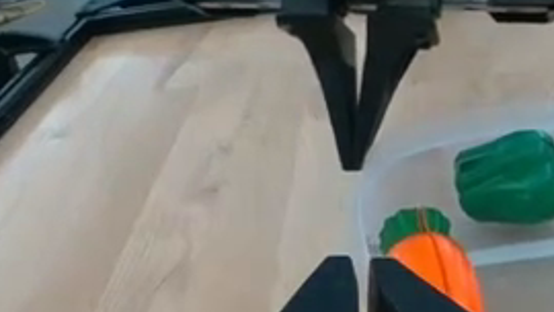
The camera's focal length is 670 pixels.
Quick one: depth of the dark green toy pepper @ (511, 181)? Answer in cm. About 32.4 centimeters
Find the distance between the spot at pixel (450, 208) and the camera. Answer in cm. About 36.6 centimeters
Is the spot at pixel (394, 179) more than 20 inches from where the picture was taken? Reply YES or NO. NO
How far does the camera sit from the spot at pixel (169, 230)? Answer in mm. About 403 millimeters
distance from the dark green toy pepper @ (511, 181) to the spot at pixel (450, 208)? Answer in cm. About 5.0 centimeters
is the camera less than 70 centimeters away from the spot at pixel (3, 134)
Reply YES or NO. YES
